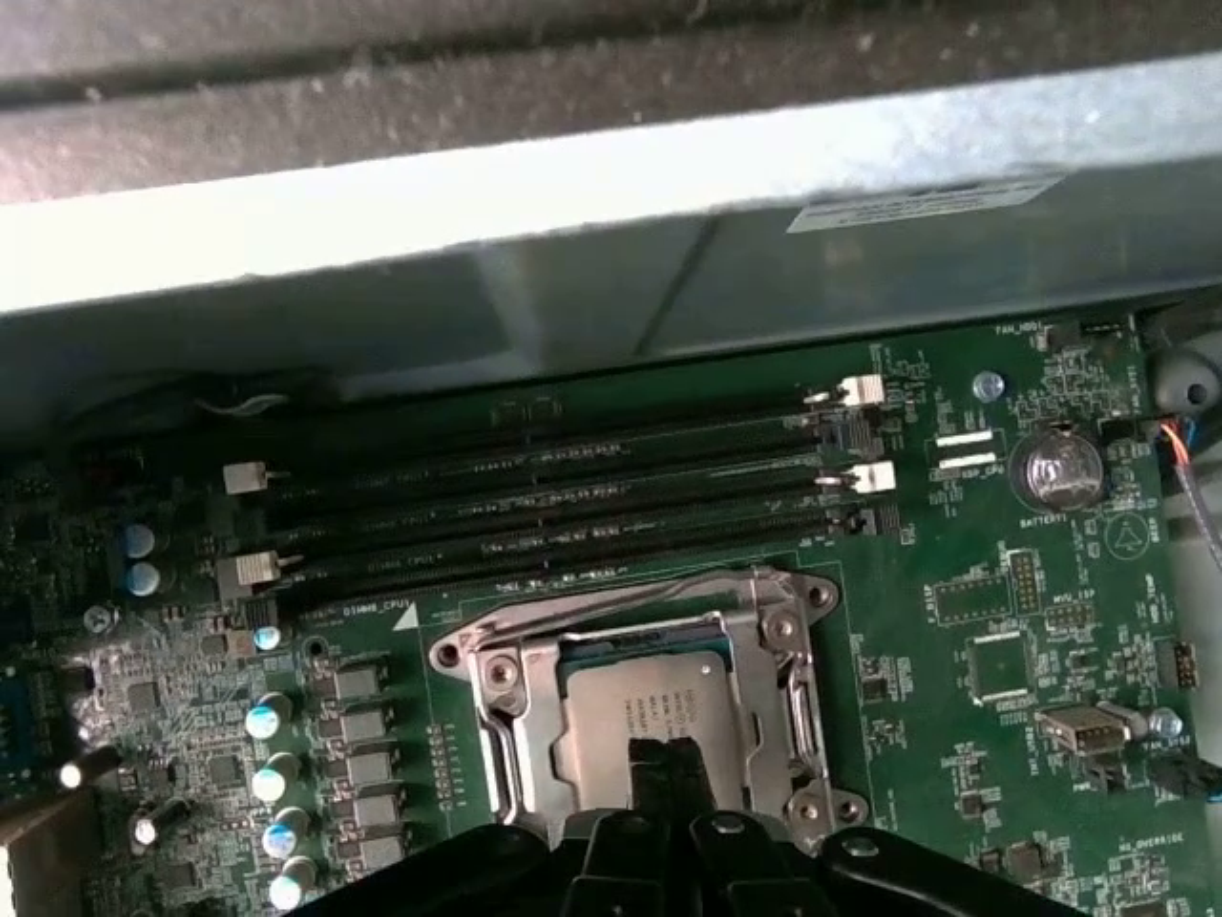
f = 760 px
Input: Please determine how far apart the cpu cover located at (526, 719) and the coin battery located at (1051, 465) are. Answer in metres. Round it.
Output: ~0.15 m
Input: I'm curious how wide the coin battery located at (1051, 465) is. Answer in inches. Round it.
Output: ~1 in
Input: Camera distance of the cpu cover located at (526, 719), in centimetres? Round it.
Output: ~18 cm
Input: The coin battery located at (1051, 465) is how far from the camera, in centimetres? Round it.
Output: ~19 cm
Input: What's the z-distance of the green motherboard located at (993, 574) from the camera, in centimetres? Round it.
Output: ~20 cm
